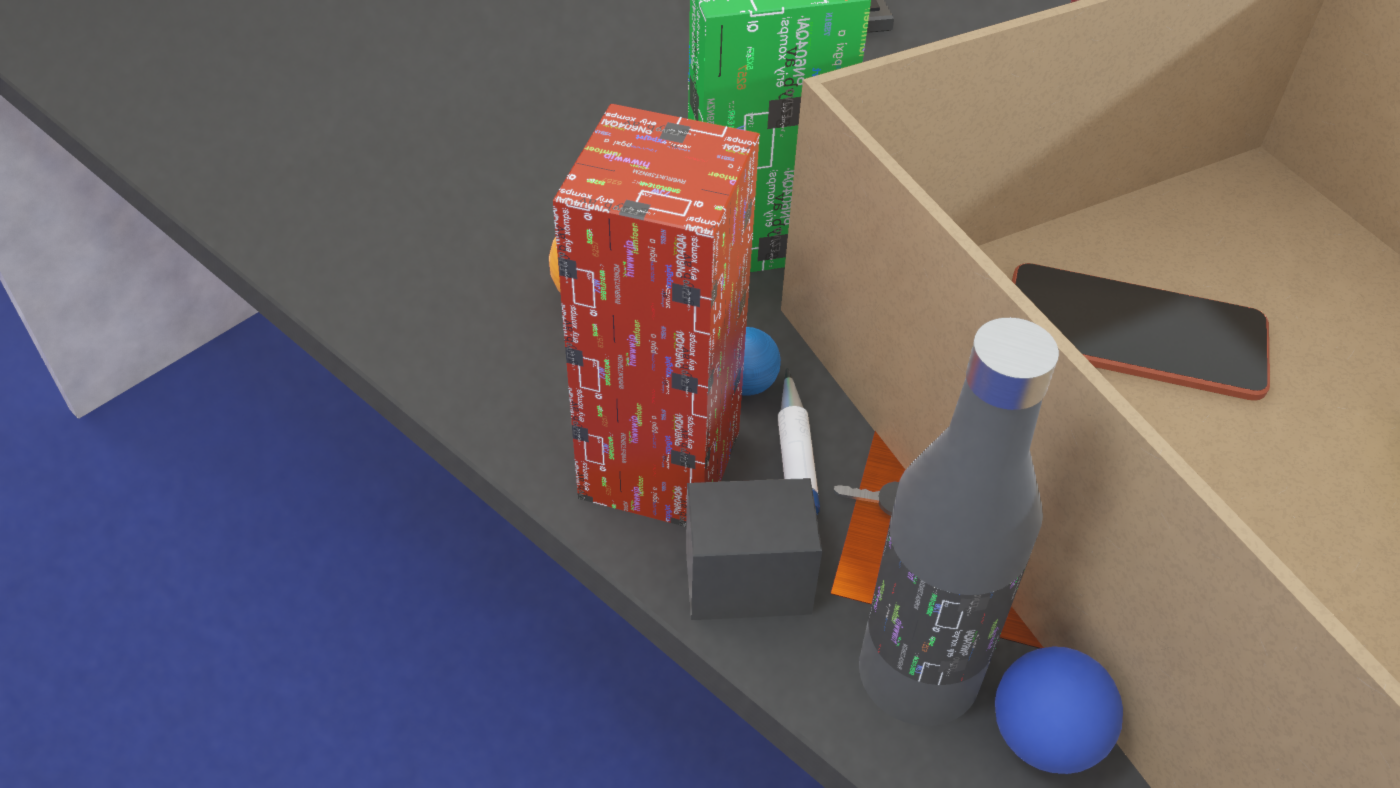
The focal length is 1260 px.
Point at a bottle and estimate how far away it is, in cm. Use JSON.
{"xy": [960, 535], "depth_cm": 49.9}
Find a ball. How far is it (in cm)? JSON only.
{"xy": [1059, 710], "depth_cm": 55.5}
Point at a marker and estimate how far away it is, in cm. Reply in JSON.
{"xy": [796, 438], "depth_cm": 70.2}
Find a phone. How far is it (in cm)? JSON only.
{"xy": [1155, 331], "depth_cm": 77.2}
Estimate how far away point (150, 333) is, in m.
1.521
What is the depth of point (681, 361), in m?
0.585
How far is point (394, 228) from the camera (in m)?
0.837
